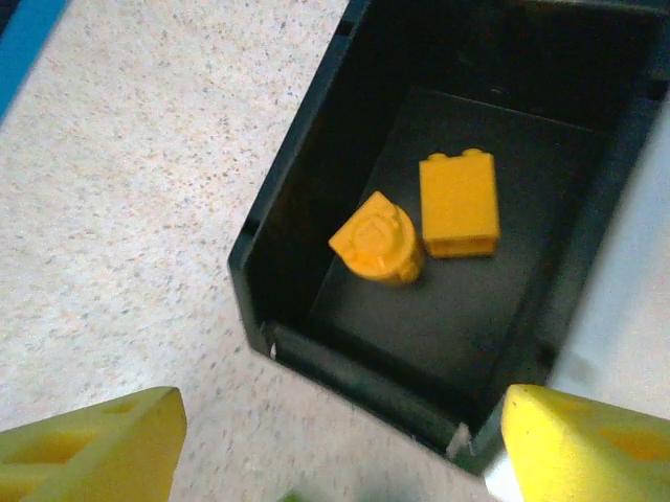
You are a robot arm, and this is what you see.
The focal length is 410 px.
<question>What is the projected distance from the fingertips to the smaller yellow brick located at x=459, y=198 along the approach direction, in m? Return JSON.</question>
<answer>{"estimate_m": 0.105}</answer>
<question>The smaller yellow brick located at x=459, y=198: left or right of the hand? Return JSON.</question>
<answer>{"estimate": "right"}</answer>
